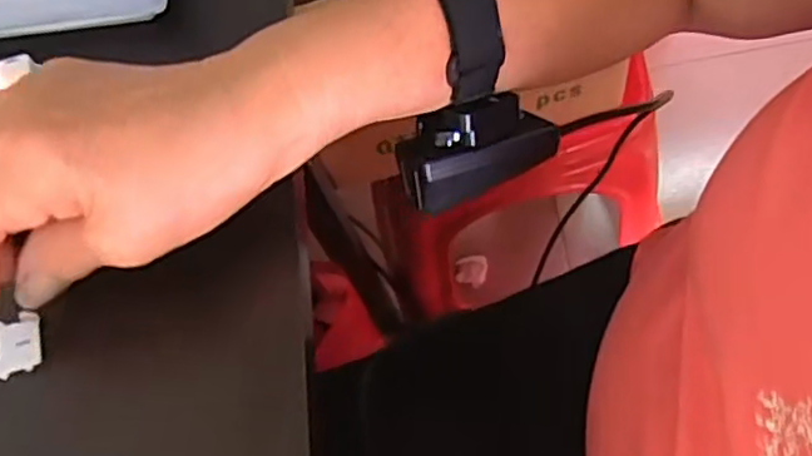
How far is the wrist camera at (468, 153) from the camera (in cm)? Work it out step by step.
Endpoints: (406, 191), (557, 126)
True size: about 7.4 cm
Size in pixels = sqrt((557 - 406)^2 + (191 - 126)^2) = 164 px
Focal length: about 770 px
Depth = focal length * true size / size in pixels = 770 * 7.4 / 164 = 34.7 cm
